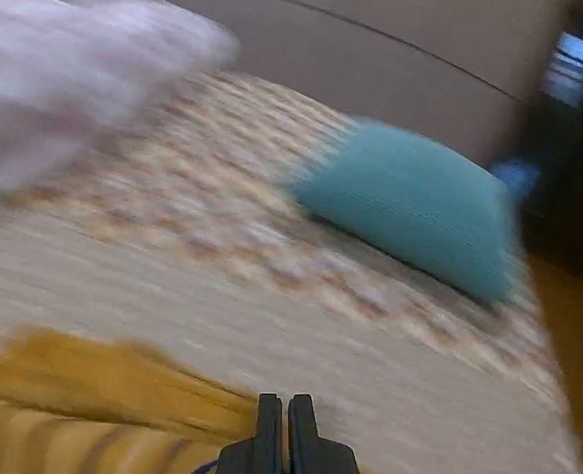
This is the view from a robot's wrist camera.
Give me the range from the camera to point (334, 113).
[a] 2797 mm [b] 1855 mm [c] 1230 mm [d] 816 mm
[c] 1230 mm
Find the depth of point (54, 242).
[a] 335 mm [b] 1055 mm [c] 720 mm [d] 492 mm
[d] 492 mm
how far away is point (451, 323) from the camera in this shot
[a] 623 mm [b] 93 mm [c] 330 mm [d] 175 mm
[a] 623 mm
From this vantage point, how far off is point (362, 371)?
[a] 988 mm [b] 480 mm
[b] 480 mm
Which of these two is further from the camera: point (565, 149), point (385, 384)?
[a] point (385, 384) [b] point (565, 149)
[b] point (565, 149)
i need the depth for point (472, 25)
[a] 4967 mm [b] 2862 mm [c] 951 mm [d] 1650 mm
[d] 1650 mm
For the log: distance between point (565, 149) and point (385, 384)?
[a] 4200 mm [b] 2736 mm [c] 1783 mm
[b] 2736 mm
